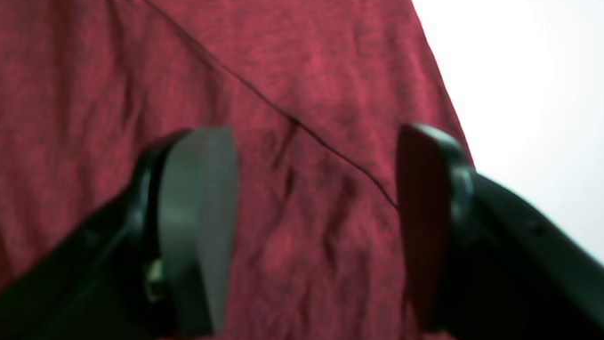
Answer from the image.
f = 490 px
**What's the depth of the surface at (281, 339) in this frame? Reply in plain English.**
Looks like 7.9 in.

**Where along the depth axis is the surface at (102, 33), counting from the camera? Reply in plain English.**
It's roughly 8.1 in from the lens.

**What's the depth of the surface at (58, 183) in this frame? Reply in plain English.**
7.6 in from the camera.

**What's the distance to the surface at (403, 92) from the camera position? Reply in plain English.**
Maybe 8.6 in.

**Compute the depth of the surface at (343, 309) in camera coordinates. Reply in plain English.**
I'd estimate 8.0 in.

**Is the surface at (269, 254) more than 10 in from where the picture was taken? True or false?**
False.

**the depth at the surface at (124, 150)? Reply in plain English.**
Roughly 7.8 in.

